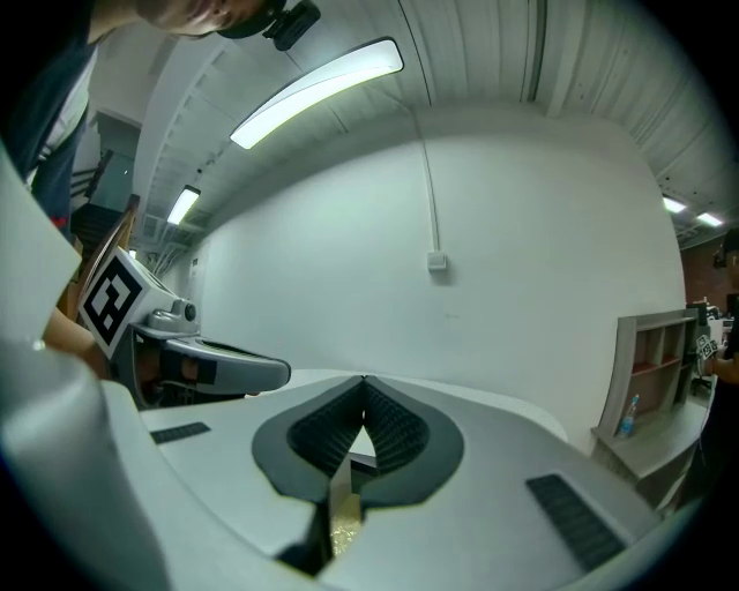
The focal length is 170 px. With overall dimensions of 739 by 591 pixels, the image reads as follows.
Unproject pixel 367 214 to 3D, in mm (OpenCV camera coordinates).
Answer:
(4, -490, 1036)

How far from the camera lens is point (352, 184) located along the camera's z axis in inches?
43.62

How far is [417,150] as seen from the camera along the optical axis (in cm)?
93.7

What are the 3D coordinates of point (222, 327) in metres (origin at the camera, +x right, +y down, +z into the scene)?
(-1.712, 0.413, 1.698)

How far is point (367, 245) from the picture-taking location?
1.015 meters

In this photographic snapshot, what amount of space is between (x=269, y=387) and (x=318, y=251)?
44.50 inches

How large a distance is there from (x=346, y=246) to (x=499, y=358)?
1.041 m

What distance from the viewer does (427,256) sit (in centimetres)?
82.9

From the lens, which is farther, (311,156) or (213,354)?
(311,156)

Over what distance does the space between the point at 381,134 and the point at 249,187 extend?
5.701ft

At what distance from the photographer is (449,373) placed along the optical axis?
77.0 centimetres

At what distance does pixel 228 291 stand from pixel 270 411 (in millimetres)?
2252

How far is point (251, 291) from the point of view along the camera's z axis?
146.9 centimetres

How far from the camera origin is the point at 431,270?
2.809 ft

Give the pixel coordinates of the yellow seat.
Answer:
[342, 533]

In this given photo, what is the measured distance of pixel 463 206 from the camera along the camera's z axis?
80.9 centimetres

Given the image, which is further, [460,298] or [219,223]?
[219,223]

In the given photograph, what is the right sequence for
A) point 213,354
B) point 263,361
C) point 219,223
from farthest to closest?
point 219,223, point 263,361, point 213,354
